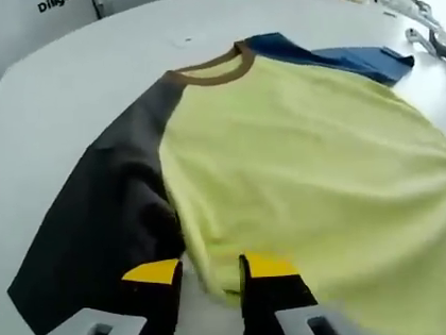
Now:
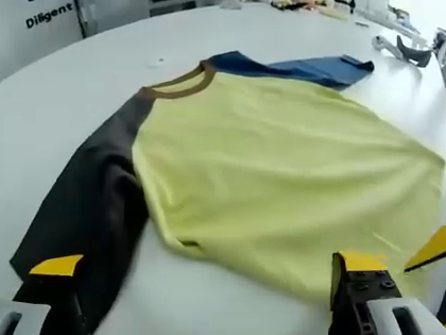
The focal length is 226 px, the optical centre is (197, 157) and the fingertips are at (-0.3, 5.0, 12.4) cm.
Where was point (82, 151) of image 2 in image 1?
[95, 151]
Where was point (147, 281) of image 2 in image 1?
[188, 334]
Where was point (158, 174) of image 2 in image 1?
[195, 188]
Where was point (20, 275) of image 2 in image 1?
[19, 311]
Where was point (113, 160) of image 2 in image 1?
[135, 164]
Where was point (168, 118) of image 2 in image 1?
[202, 111]
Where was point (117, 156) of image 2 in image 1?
[140, 160]
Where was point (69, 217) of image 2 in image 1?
[79, 239]
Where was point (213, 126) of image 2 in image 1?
[261, 123]
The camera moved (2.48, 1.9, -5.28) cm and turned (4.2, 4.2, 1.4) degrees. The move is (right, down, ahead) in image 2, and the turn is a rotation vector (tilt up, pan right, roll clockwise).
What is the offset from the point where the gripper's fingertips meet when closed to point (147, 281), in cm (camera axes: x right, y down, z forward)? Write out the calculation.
Match in image 1: (188, 334)
Lens distortion: too large to triangulate
Depth by eye ~ 14.9 cm
Right of the camera ~ -3.8 cm
Down from the camera ~ 9.3 cm
From the fingertips = (right, down, depth) - fingertips = (-3.8, 9.3, 14.9) - (-0.3, 5.0, 12.4) = (-3.5, 4.3, 2.5) cm
Is that point where the fingertips would close? no
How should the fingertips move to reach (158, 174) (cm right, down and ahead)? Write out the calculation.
Match in image 1: (195, 188)
Lens distortion: small
Without the rotation = (195, 188) rotated by (-4.2, -4.2, -1.4) degrees = (179, 205)
Parallax in y = 205 - 174 = 31 px
Pixels from centre = 205 - 157 = 48 px
Depth = (focal length * move down - pixels from centre * move ahead) / parallax = (226 * 1.9 - 48 * (-5.28)) / 31 = (429.4 - (-253.44)) / 31 = 682.84 / 31 = 22.0 cm
Right of the camera = (x - centre x) * depth / focal length = (158 - 197) * 22.0 / 226 = -3.8 cm
Down from the camera = (y - centre y) * depth / focal length = (174 - 157) * 22.0 / 226 = 1.7 cm
From the fingertips = (right, down, depth) - fingertips = (-3.8, 1.7, 22.0) - (-0.3, 5.0, 12.4) = (-3.5, -3.3, 9.6) cm
Is that point where the fingertips would close? no
